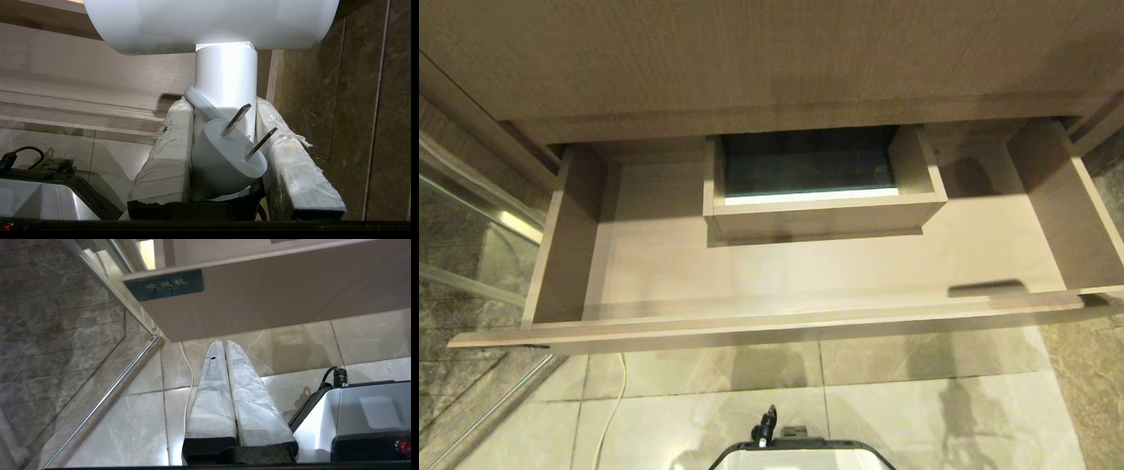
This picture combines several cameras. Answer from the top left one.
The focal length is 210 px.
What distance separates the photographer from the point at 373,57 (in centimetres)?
33.5

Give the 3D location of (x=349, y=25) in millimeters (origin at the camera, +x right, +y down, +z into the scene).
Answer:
(273, -171, 390)

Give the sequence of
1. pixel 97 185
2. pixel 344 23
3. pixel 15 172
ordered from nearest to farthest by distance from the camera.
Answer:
pixel 344 23 → pixel 15 172 → pixel 97 185

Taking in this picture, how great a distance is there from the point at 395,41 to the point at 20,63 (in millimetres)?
714

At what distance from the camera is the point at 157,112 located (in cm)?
50.9

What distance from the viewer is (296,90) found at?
21.32 inches

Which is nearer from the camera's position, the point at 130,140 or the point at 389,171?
the point at 389,171

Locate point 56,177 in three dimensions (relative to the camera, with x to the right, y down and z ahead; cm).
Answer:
(-37.7, 15.9, 52.0)

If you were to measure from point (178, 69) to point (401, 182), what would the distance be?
1.516 feet

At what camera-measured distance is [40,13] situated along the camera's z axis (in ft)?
1.333

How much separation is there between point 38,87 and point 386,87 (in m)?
0.674

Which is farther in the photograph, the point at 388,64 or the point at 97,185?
the point at 97,185

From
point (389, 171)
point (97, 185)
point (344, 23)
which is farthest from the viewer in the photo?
point (97, 185)

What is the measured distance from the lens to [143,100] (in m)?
0.511

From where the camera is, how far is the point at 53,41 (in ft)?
1.550

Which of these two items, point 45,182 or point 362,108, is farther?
point 45,182

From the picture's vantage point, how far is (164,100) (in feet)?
1.700

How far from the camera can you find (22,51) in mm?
462

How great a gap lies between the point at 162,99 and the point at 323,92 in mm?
365

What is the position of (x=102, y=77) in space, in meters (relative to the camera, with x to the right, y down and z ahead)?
(-0.247, -0.090, 0.493)

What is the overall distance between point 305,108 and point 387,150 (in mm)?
209

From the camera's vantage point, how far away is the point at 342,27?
0.407 m

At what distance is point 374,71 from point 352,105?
6.4 centimetres
